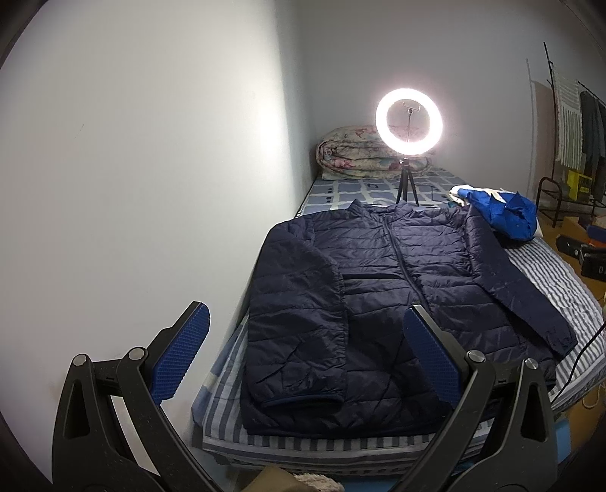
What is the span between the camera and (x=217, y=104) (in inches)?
14.28

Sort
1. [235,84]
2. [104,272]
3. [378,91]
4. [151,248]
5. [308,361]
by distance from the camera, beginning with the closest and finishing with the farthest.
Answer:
[104,272] → [151,248] → [308,361] → [235,84] → [378,91]

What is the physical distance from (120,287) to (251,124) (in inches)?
19.26

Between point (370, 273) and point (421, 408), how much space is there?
31.4cm

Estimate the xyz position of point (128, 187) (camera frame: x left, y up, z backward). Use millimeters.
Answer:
(192, 60, -197)

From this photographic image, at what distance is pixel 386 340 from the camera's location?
1.093 ft

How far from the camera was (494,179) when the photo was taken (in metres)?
1.447

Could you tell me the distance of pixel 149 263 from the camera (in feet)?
0.778

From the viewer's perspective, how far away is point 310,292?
461mm

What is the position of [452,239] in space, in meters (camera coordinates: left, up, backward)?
(-0.431, 0.008, -0.585)

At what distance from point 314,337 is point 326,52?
66.73 inches

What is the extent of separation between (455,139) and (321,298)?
169.8 cm

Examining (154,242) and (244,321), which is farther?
(244,321)

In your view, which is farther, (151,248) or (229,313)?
(229,313)

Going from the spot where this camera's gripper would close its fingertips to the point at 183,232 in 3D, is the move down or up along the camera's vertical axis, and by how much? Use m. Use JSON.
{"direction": "up", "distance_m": 0.048}

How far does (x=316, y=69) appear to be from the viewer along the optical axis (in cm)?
127.9

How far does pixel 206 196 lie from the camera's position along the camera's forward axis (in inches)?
14.38

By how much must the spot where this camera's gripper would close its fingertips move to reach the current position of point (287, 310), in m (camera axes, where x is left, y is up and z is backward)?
(0.030, -0.089, -0.284)

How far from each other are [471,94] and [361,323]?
6.254 feet

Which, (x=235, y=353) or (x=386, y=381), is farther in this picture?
(x=235, y=353)

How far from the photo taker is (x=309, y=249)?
0.574 metres

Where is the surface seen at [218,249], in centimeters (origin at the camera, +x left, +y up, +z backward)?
(15.7, -1.3, -40.9)

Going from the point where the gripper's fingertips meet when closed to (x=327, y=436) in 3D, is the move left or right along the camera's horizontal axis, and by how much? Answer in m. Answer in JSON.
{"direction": "right", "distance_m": 0.030}

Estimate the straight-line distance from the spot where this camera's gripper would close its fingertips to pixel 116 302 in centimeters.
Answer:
20.4

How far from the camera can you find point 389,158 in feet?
4.198

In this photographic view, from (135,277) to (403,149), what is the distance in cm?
92.5

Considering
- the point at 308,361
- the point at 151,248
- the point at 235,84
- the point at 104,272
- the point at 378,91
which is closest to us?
the point at 104,272
